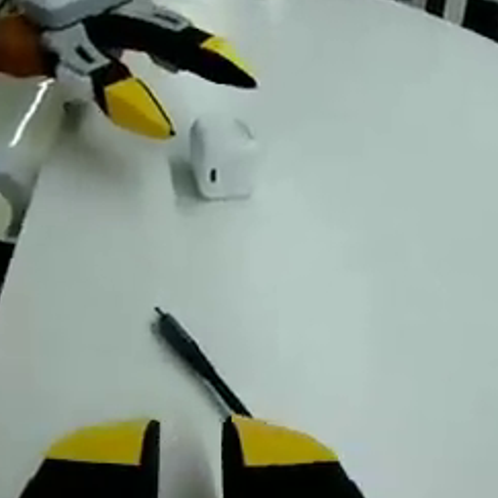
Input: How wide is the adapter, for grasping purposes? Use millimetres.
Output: 39 mm.
